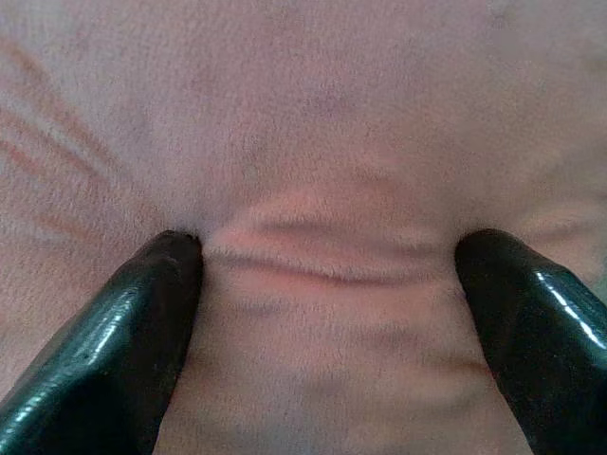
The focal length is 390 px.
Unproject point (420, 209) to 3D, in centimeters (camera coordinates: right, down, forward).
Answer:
(2.7, -0.3, 9.0)

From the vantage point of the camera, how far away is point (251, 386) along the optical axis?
0.289 feet

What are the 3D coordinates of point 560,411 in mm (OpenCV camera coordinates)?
(42, 31, 63)

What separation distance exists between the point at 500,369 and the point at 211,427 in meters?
0.064

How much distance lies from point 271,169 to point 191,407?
57 millimetres

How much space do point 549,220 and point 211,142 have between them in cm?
8.7

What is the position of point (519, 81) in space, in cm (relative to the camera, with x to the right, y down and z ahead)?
(4.9, -3.2, 8.7)

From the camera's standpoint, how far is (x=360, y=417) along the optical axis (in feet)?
0.293

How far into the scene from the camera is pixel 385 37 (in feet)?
0.268

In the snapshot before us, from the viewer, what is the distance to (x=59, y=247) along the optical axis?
0.087 m

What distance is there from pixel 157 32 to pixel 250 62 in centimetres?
2.0

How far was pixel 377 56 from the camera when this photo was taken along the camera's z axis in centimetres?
8.1

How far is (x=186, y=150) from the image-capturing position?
0.084 metres

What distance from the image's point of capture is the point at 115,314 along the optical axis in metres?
0.063

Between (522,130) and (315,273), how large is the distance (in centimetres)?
5.9

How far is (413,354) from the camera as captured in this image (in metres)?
0.090

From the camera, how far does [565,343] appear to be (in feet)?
0.200
